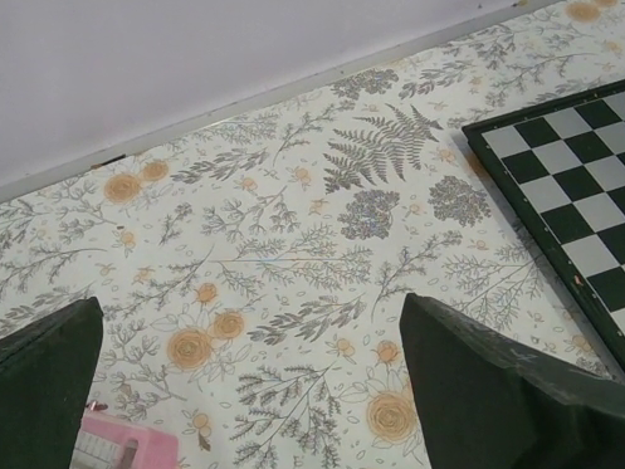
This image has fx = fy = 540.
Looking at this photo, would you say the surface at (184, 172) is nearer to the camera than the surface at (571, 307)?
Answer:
Nope.
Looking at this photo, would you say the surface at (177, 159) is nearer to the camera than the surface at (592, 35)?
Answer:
Yep.
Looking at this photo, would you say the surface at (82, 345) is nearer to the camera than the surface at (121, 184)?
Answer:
Yep.
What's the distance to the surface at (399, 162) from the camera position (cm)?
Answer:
59.0
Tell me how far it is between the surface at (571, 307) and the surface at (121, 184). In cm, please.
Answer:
45.9
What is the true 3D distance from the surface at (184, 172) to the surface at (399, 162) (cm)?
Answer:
23.2
